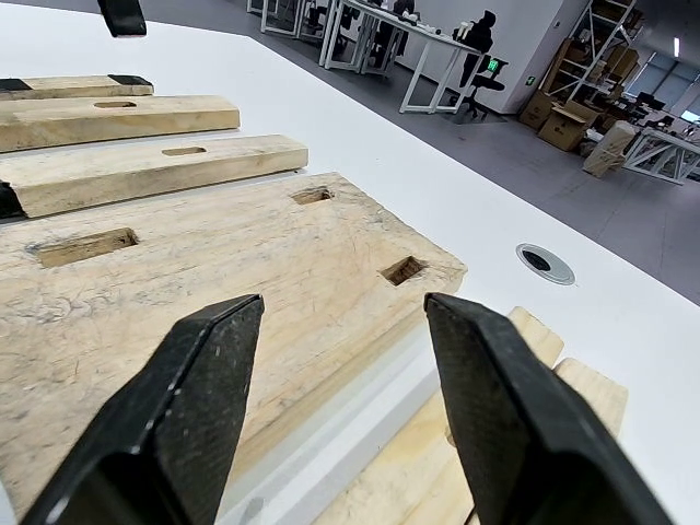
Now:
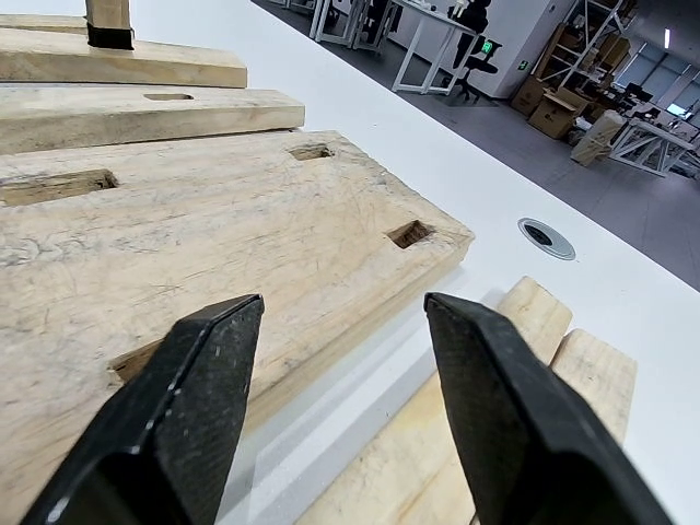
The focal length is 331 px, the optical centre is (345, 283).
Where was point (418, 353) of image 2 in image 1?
[411, 386]
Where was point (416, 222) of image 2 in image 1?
[410, 258]
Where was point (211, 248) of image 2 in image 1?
[218, 296]
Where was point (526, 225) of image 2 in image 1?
[524, 251]
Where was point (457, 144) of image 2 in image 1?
[457, 172]
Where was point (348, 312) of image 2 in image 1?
[340, 351]
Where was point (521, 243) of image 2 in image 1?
[518, 270]
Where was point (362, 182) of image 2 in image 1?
[359, 221]
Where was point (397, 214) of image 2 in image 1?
[391, 252]
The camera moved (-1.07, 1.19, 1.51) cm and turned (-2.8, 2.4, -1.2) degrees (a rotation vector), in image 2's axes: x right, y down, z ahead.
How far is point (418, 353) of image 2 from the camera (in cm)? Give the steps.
In image 1: (411, 386)
Lens distortion: small
Corrected for the turn = (411, 386) rotated by (2.8, -2.4, 1.2) degrees = (394, 369)
Parallax in x = 394 - 418 = -24 px
Pixels from centre = 394 - 345 = 49 px
Depth = (focal length * move right - pixels from centre * move ahead) / parallax = (331 * (-1.07) - 49 * 1.51) / (-24) = (-354.17 - 73.99) / (-24) = -428.16 / (-24) = 17.8 cm
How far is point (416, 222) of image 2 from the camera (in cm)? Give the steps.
In image 1: (410, 258)
Lens distortion: small
Corrected for the turn = (410, 258) rotated by (2.8, -2.4, 1.2) degrees = (397, 243)
Parallax in y = 243 - 222 = 21 px
Pixels from centre = 243 - 283 = -40 px
Depth = (focal length * move down - pixels from centre * move ahead) / parallax = (331 * 1.19 - (-40) * 1.51) / 21 = (393.89 - (-60.4)) / 21 = 454.29 / 21 = 21.6 cm
